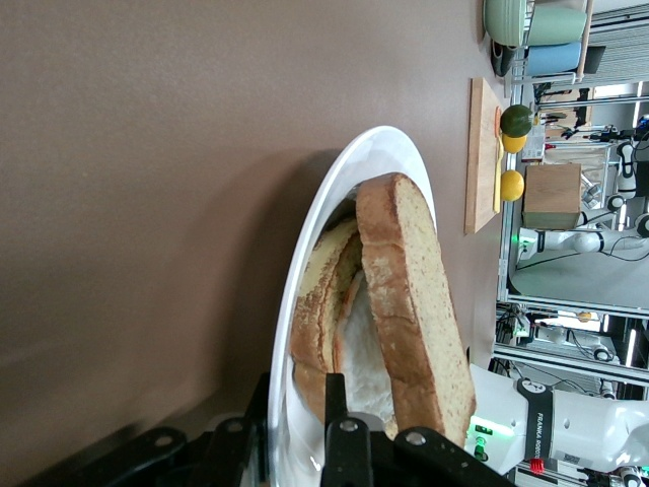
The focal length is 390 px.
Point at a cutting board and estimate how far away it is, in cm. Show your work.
Position in the image: (483, 169)
Opposite edges: (481, 226), (487, 84)
Apparent size = sqrt((487 - 481)**2 + (226 - 84)**2) = 142 px
Physical size ~ 23.7 cm
Depth = focal length * physical size / apparent size = 390 * 23.7 / 142 = 65.1 cm
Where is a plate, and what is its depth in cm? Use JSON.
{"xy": [381, 151], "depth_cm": 20.0}
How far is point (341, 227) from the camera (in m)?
0.200
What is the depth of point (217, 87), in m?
0.136
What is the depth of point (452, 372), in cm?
18.7
